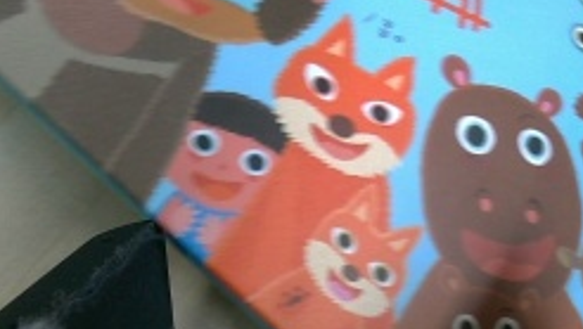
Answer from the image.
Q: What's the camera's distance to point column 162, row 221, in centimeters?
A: around 8.1 cm
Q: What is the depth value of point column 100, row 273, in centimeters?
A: around 6.9 cm
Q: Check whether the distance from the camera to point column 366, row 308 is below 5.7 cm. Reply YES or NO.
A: NO
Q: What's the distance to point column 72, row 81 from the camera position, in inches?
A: around 3.3 in
